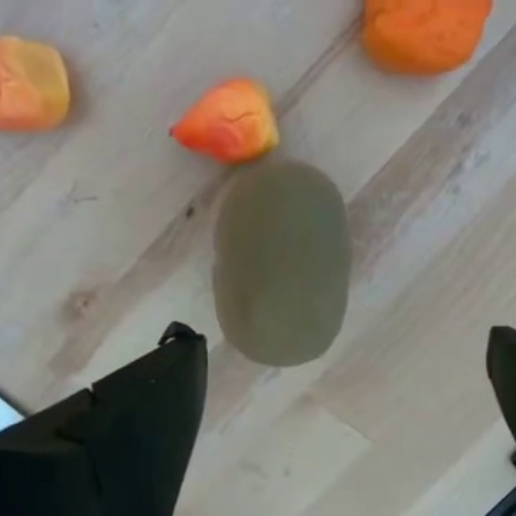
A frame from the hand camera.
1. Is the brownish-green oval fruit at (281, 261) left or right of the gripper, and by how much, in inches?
Left by 0.7 inches
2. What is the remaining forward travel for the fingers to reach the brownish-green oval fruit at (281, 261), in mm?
About 42 millimeters
